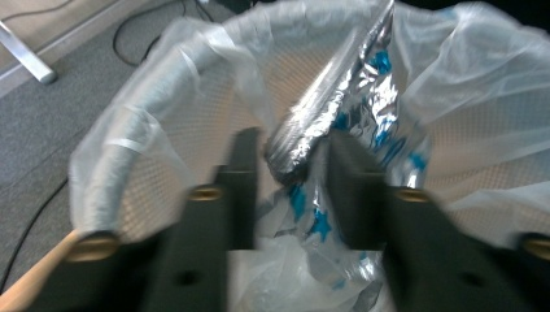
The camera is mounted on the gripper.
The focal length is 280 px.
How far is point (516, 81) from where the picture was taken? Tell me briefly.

Estimated at 14.5 cm.

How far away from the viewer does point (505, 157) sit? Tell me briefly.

The camera is 16.7 cm from point (505, 157).

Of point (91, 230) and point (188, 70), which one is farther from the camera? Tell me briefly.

Point (188, 70) is more distant.

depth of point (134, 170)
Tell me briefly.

I'd say 12.0 cm.

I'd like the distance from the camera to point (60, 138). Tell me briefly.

112.6 cm, roughly.

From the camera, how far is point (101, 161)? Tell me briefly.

Estimated at 11.5 cm.

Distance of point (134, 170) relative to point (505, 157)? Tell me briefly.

They're about 20.3 cm apart.

